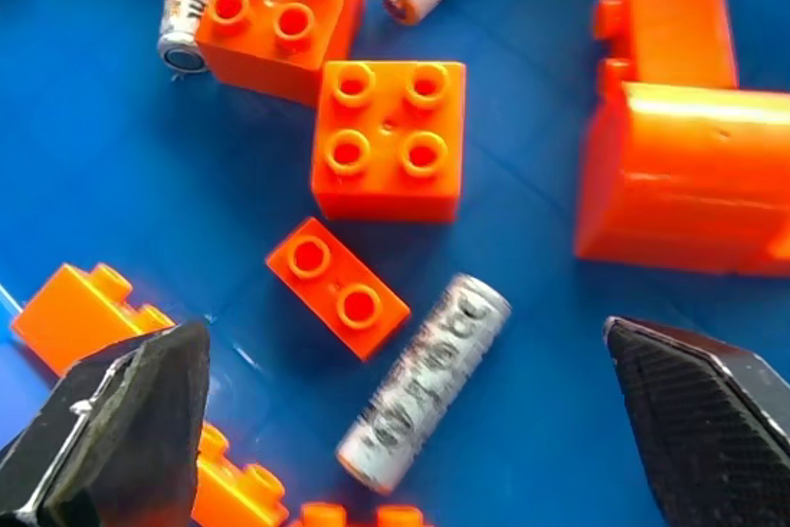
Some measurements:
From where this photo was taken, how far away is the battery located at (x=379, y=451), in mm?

110 mm

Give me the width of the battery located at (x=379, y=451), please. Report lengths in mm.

13 mm

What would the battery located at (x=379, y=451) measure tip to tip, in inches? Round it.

2 in

